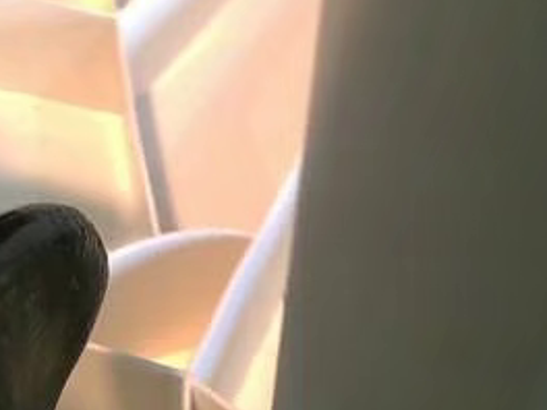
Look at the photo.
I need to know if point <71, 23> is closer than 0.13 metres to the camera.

No.

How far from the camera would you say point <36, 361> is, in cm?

7.9 centimetres.

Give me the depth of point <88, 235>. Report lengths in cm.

9.3 centimetres.

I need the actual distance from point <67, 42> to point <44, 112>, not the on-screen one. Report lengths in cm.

1.7 centimetres.

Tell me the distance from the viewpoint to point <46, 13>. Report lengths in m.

0.191 metres.

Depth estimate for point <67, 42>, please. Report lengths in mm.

193 millimetres.

